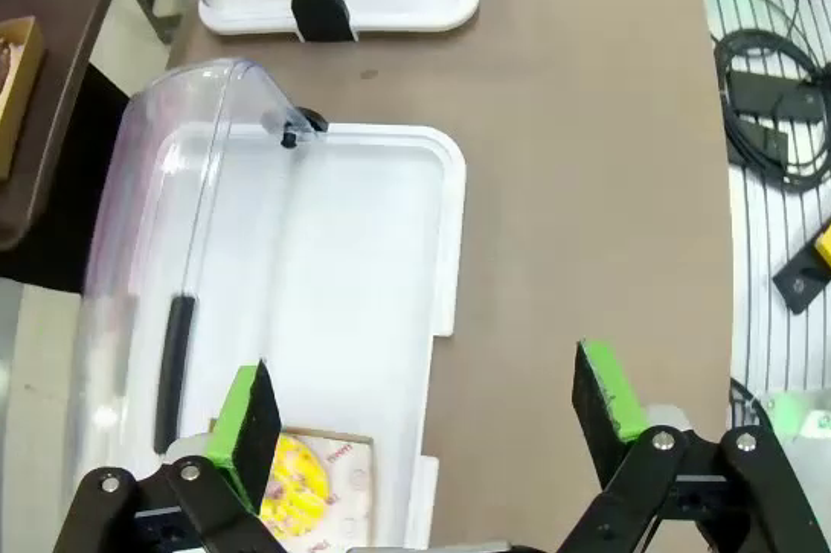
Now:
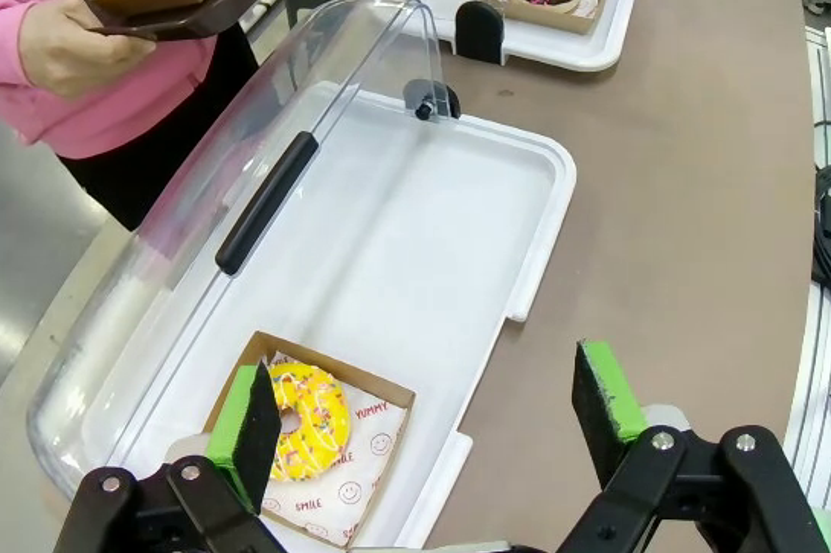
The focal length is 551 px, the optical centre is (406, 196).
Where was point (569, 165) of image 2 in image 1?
[454, 151]
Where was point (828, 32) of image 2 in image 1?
out of view
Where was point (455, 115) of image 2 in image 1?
[321, 129]
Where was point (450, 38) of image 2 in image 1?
[293, 30]
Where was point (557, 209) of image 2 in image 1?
[453, 207]
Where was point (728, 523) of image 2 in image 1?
on the gripper
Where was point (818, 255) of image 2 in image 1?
[733, 140]
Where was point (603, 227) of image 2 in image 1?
[505, 205]
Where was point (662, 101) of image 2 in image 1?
[537, 35]
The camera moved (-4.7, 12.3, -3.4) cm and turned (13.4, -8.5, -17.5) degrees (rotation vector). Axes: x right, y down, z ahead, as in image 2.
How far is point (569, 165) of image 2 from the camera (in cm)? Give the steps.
Match in image 1: (454, 151)
Lens distortion: small
Without the rotation = (454, 151) rotated by (-13.4, 8.5, 17.5) degrees = (530, 309)
Parallax in y = 309 - 165 = 144 px
Pixels from centre = 309 - 196 = 113 px
Depth = (focal length * move down - pixels from centre * move ahead) / parallax = (551 * 12.3 - 113 * (-3.4)) / 144 = (6777.3 - (-384.2)) / 144 = 7161.5 / 144 = 49.7 cm
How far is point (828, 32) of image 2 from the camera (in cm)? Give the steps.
Match in image 1: out of view, so can't triangulate
Estimated depth ~ 76.1 cm
